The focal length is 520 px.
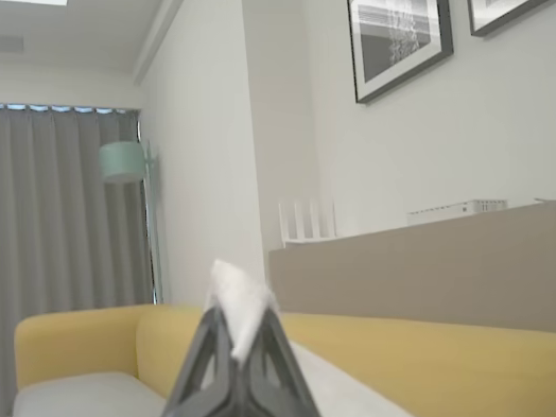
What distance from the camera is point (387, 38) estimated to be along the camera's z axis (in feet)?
5.647

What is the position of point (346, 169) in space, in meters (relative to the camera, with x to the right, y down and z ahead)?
(0.249, -0.139, 1.980)

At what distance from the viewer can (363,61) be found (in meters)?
1.838

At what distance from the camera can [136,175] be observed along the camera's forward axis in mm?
3277

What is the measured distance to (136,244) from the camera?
372.4cm

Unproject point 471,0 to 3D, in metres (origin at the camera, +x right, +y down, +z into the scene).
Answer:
(0.483, -0.518, 1.414)

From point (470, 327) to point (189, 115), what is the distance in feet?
7.128

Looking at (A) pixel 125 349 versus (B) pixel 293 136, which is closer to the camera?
(B) pixel 293 136

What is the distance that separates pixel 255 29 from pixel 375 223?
91.5 cm

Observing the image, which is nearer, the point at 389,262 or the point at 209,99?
the point at 389,262

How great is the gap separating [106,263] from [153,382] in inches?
61.47

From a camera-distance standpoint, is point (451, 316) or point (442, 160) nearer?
point (451, 316)

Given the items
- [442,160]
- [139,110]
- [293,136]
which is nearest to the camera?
[442,160]

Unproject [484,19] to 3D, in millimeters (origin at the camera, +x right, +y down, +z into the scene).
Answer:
(502, -457, 1373)

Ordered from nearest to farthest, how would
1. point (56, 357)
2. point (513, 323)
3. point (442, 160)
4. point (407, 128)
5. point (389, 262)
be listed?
point (513, 323) → point (389, 262) → point (442, 160) → point (407, 128) → point (56, 357)

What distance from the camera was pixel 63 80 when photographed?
369.3 centimetres

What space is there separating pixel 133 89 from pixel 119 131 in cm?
33.0

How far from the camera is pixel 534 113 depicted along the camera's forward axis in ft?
4.191

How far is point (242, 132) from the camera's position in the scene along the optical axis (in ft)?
7.038

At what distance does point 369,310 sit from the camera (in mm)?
1399

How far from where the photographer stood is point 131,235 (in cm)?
371.7

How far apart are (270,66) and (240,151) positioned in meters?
0.346

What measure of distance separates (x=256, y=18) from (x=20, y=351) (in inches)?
78.48
